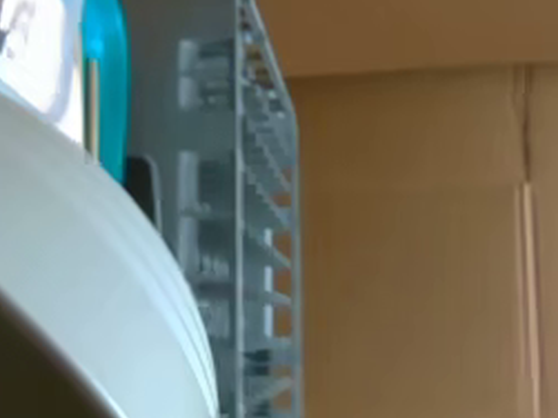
Input: what depth is the point at (87,92) at
Output: 51 cm
Input: what is distance between the point at (510,265) and the point at (161,330)
Output: 115 cm
Input: Camera distance of the point at (554,336)?
Output: 113 cm
Input: Estimate depth: the point at (541,319).
Output: 114 cm
